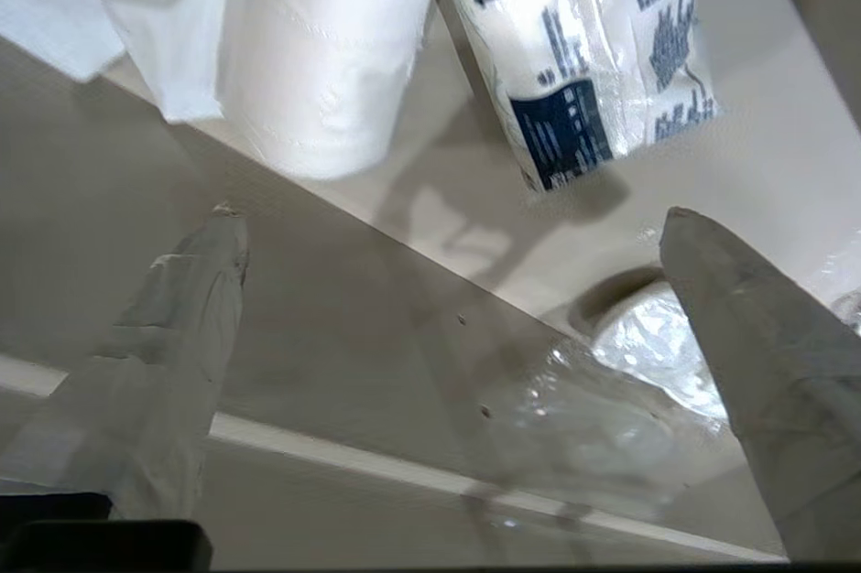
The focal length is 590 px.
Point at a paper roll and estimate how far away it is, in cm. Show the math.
Position in the image: (325, 40)
Edges: (236, 29), (412, 63)
Size in the image = sqrt((412 - 236)^2 + (63 - 29)^2) = 179 px
Physical size ≈ 7.1 cm
Distance from the camera = focal length * physical size / size in the image = 590 * 7.1 / 179 = 23.4 cm
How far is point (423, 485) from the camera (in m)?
0.279
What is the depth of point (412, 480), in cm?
27.3
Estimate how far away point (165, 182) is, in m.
0.259
